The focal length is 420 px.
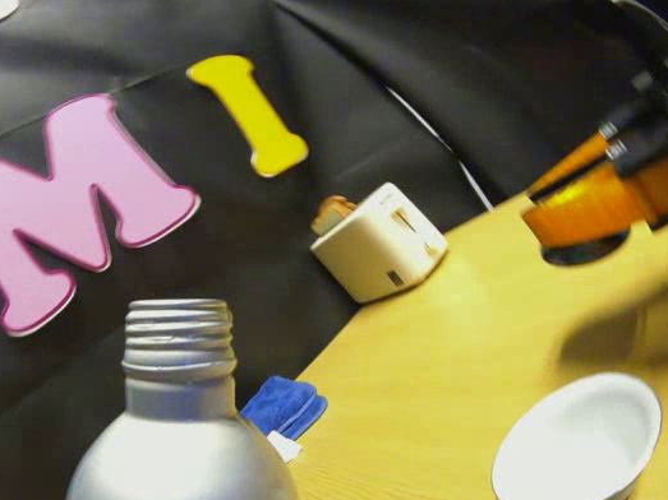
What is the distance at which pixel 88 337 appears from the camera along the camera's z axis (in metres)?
0.393

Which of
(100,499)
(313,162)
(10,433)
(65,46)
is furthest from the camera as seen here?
(313,162)

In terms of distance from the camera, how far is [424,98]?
2.500 ft

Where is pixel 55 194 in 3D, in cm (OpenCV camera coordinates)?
(-33.8, -9.6, 42.5)

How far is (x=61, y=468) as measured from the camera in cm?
31.7

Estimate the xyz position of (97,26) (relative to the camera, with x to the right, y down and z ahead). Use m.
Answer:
(-0.345, -0.475, 0.534)

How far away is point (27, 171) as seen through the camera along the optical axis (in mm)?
407

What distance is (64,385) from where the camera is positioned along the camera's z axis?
0.352m

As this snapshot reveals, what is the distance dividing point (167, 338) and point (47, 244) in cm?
42.9

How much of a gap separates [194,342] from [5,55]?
67.7 centimetres

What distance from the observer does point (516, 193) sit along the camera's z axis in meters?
0.805

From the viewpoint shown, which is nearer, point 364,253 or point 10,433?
point 10,433

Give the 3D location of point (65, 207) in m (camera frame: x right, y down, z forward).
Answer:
(-0.324, -0.075, 0.429)

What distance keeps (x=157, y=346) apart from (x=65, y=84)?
0.608m

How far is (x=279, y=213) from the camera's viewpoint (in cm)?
66.8

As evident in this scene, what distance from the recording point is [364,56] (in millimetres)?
759

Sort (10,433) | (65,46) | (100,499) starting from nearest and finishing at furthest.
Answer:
(100,499)
(10,433)
(65,46)

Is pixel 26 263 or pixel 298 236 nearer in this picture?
pixel 26 263

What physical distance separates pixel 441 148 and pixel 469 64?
236 mm

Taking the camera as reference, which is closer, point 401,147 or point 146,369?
point 146,369

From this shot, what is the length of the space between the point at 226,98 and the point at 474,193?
0.512 meters

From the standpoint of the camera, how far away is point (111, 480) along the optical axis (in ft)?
0.209

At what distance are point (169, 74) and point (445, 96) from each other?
0.517 meters
